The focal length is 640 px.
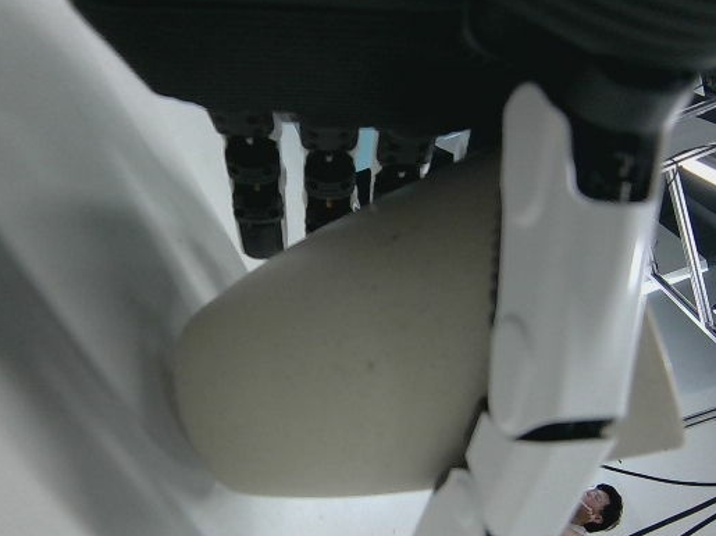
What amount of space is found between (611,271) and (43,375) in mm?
106

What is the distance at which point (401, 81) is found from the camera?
8.6 centimetres

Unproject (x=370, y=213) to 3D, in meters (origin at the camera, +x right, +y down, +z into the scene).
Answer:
(0.002, -0.010, 0.121)

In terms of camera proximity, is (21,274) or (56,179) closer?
(21,274)

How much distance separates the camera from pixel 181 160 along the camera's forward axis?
0.802ft

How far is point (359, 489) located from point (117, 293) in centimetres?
8.4

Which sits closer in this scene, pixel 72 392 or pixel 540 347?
pixel 540 347

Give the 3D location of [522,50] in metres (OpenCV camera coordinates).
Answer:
(0.018, -0.024, 0.073)

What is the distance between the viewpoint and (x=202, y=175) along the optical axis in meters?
0.260

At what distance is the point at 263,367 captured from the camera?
0.394 feet

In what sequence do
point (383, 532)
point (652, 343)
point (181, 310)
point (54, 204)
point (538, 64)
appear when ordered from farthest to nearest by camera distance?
1. point (383, 532)
2. point (181, 310)
3. point (54, 204)
4. point (652, 343)
5. point (538, 64)

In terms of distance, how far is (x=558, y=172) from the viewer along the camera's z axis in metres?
0.075

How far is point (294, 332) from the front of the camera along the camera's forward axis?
11.7 centimetres

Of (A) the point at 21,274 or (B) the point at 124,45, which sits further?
(A) the point at 21,274

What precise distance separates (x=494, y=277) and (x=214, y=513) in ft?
0.377

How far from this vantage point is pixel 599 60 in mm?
67

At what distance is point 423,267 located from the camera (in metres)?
0.108

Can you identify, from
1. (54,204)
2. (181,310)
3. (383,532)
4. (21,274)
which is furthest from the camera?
(383,532)

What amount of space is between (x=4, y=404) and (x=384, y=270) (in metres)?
0.073

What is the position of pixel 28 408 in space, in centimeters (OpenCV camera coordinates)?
(-6.2, 2.7, 11.8)

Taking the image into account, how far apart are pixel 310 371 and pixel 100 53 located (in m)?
0.154

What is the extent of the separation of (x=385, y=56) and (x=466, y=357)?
0.050 metres

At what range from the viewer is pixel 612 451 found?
0.101m
